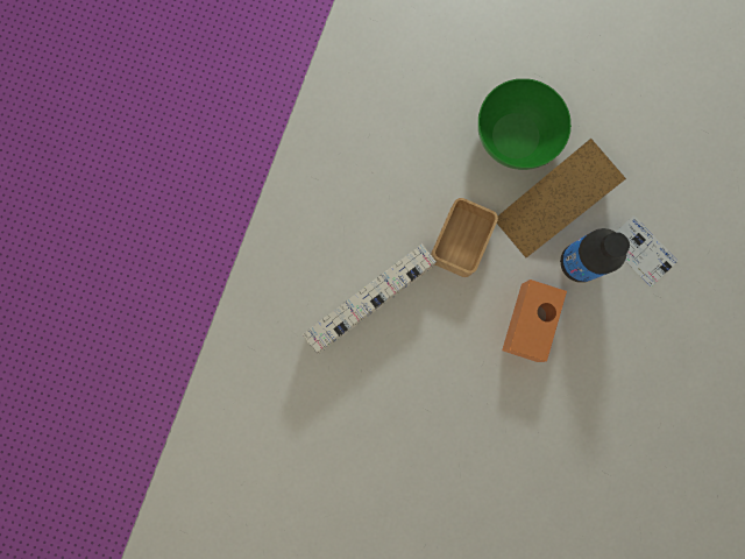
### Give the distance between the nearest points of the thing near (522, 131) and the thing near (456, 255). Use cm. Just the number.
6.2

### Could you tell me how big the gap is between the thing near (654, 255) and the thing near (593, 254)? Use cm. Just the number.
1.9

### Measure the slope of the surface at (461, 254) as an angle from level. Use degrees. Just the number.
0

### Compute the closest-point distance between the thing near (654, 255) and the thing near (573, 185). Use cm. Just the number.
4.7

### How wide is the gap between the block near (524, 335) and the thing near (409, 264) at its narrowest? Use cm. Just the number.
12.2

